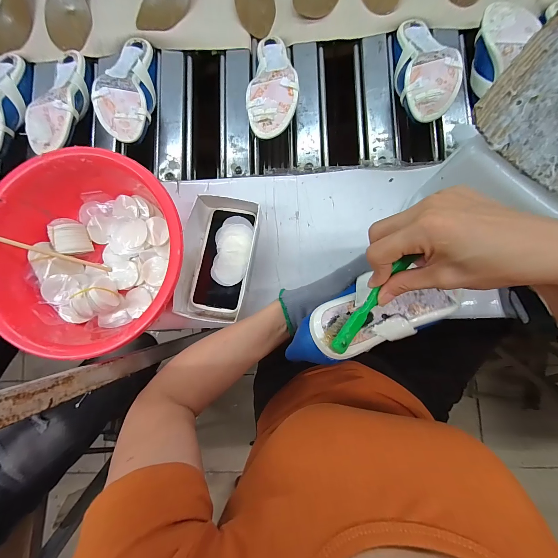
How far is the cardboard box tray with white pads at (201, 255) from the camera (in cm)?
43.7
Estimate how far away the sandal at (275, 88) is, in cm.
48.9
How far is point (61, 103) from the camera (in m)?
0.484
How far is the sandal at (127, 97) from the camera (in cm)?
50.8
